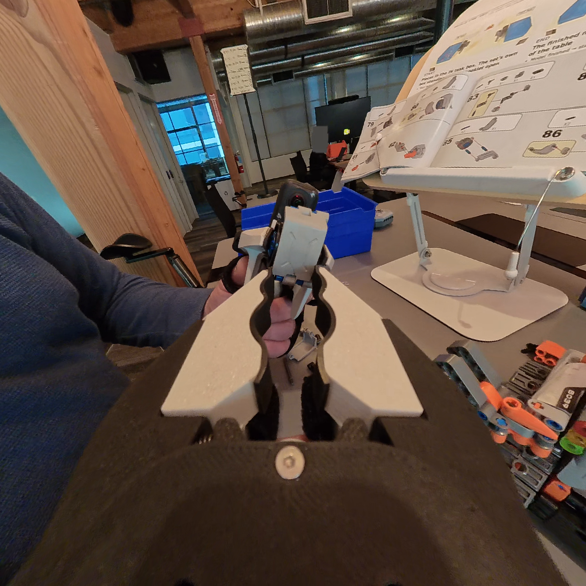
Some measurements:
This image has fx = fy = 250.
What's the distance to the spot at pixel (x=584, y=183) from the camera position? 20.6 cm.
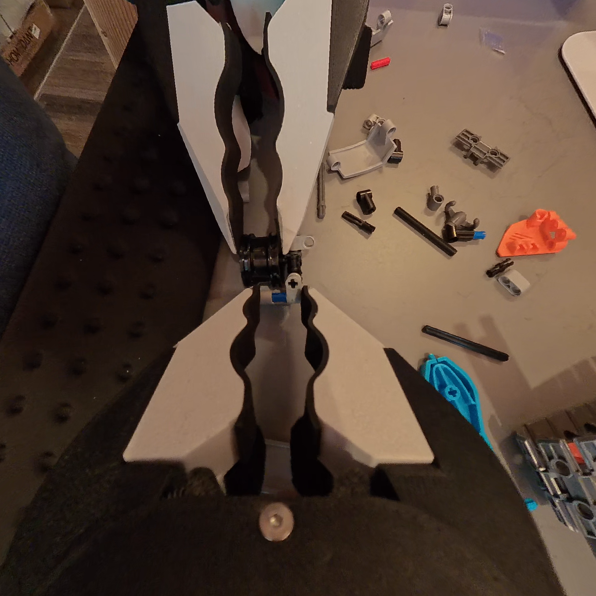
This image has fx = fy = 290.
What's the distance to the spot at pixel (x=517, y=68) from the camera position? 26.5 cm.
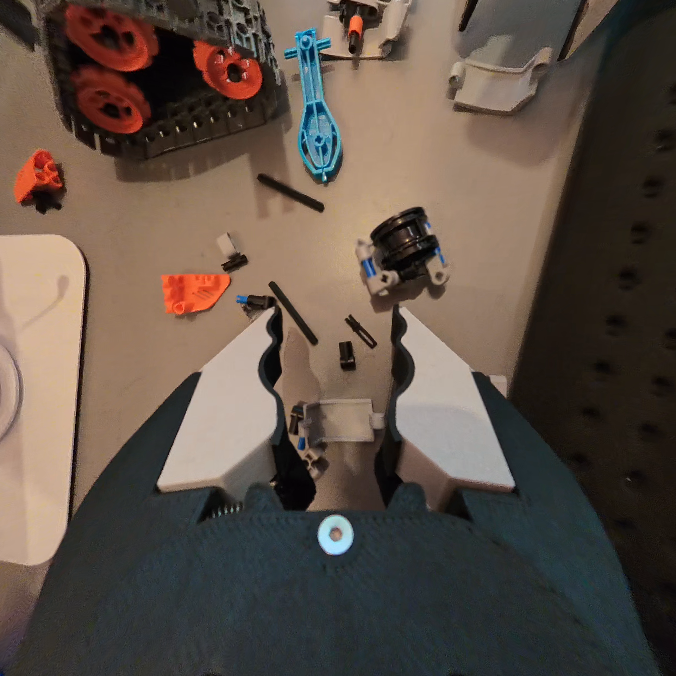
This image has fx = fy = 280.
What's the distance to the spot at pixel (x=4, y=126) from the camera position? 21.4 cm.
